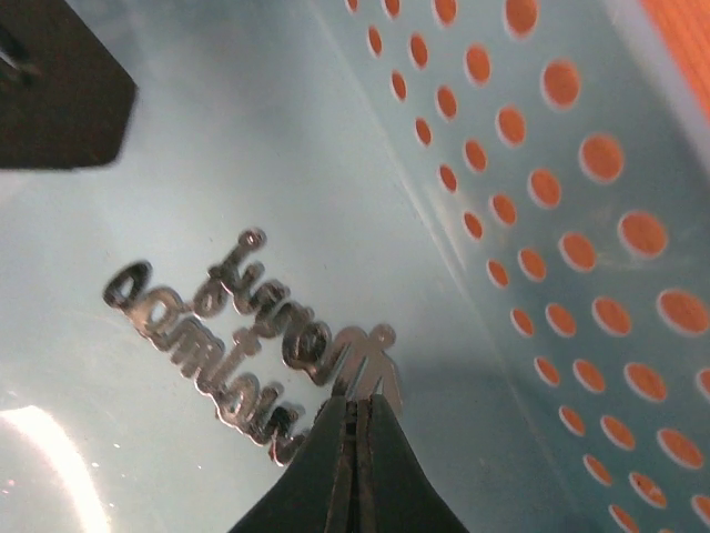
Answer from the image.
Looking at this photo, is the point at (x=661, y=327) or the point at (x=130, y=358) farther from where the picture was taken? The point at (x=130, y=358) is farther.
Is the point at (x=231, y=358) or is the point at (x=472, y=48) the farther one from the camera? The point at (x=231, y=358).
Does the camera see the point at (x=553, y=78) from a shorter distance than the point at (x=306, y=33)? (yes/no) Yes
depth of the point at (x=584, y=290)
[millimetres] Around 92 mm.
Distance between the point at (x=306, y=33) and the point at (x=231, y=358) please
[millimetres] Around 107 mm.
